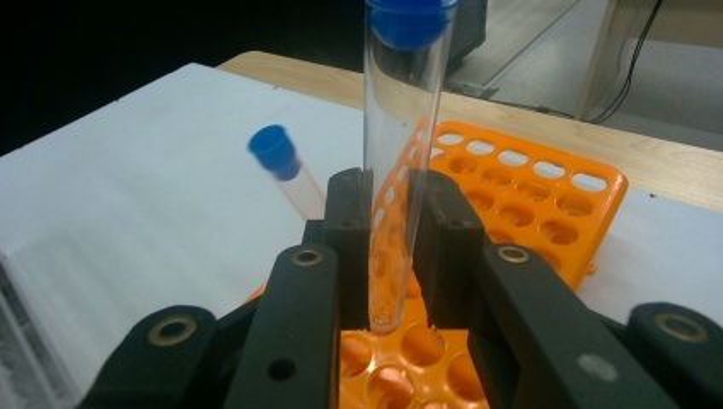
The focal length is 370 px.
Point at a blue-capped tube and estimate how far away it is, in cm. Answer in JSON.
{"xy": [271, 149], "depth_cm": 14.1}
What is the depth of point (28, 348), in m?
0.241
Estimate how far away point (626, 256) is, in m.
0.227
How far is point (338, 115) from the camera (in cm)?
39.5
